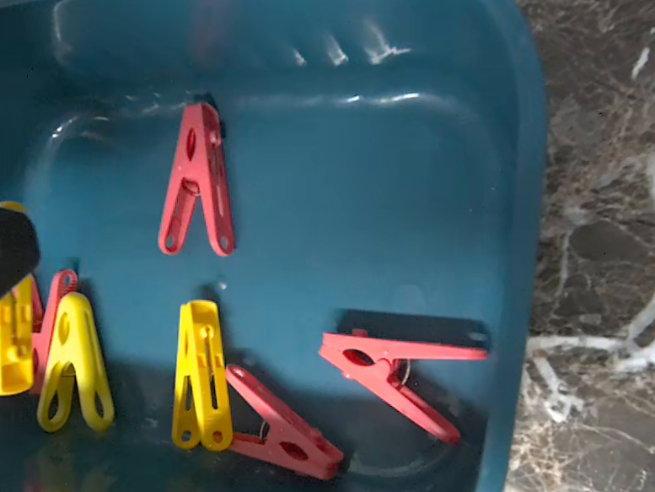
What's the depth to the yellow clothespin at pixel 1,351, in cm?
about 17.3 cm
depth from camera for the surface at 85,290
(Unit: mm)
about 261 mm
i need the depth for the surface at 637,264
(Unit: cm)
about 18.0 cm
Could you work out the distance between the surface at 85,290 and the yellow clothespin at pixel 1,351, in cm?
about 8.9 cm
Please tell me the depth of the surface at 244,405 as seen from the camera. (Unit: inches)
about 8.7 in
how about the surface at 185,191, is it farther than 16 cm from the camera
yes
